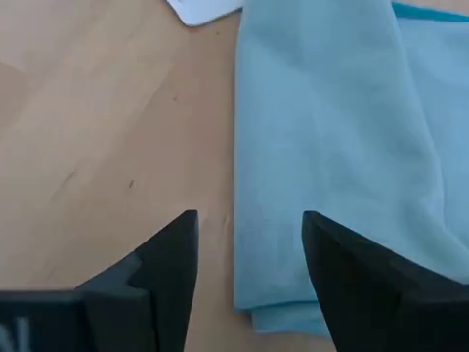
Q: Which way do you shift the gripper sideways to narrow the gap between it and the small white tag at x=202, y=15?
A: left
Q: Is the soft light blue microfiber towel at x=383, y=97 to the left or right of the small white tag at x=202, y=15 in the image?
A: right
Q: For the small white tag at x=202, y=15 to reach the soft light blue microfiber towel at x=383, y=97, which vertical direction in the image does it need to move?
A: down
Q: Would the fingertips end up beyond the soft light blue microfiber towel at x=383, y=97 if the gripper moved forward exactly 30 millimeters? (yes/no)
A: No
